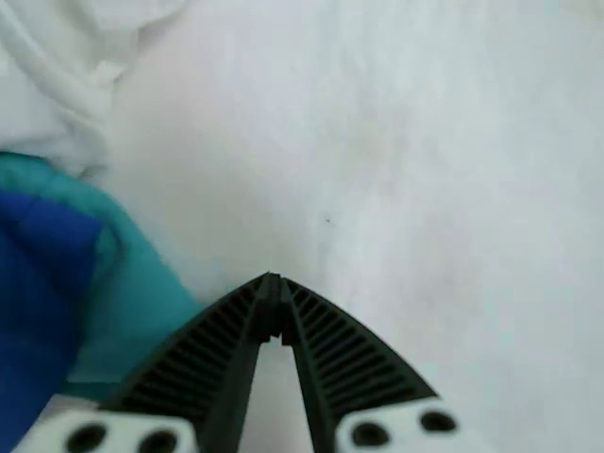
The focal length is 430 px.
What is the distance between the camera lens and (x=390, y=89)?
13.0 cm

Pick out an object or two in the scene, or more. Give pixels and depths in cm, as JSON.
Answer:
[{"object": "teal shirt", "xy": [124, 284], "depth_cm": 13.9}]

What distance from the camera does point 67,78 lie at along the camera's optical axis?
0.111 m

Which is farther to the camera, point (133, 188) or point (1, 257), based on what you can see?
point (133, 188)

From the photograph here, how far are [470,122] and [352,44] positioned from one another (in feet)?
0.140

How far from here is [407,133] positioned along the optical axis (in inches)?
5.10

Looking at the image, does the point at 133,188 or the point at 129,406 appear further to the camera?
the point at 133,188

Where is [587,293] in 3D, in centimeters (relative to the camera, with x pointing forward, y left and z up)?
(12.3, -8.2, -1.9)

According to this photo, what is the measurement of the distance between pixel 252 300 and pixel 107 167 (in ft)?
0.248

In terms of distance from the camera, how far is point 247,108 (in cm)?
13.9

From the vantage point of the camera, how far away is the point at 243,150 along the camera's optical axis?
0.140 metres

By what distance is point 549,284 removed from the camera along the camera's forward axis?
0.124m

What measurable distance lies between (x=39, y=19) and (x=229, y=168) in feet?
0.208

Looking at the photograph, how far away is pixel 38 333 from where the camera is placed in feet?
0.413

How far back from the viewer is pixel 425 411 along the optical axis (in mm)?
77

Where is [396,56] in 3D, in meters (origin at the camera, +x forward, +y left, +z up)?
(0.129, -0.029, 0.051)

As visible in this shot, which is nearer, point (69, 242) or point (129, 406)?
point (129, 406)

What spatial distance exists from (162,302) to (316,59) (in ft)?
0.299
